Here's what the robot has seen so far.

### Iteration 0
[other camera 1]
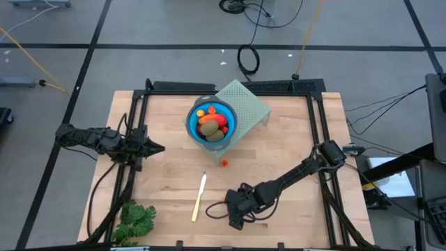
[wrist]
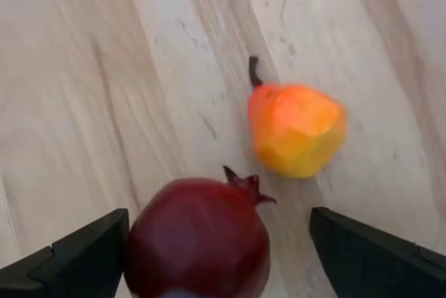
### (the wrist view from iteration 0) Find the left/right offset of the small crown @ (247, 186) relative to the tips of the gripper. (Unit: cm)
1 centimeter to the right

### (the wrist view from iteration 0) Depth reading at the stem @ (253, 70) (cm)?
~12 centimeters


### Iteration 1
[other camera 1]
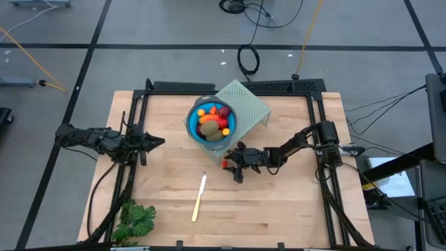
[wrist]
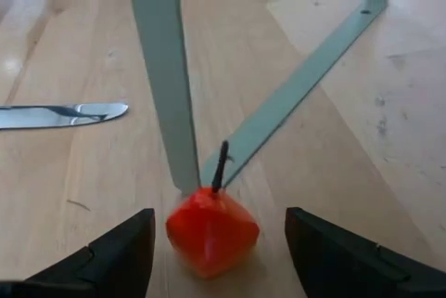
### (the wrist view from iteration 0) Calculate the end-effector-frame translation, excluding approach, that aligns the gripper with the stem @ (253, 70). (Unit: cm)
1 centimeter to the right; 5 centimeters up

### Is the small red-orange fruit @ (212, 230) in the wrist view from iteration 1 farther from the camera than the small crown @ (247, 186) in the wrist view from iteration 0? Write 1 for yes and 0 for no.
0

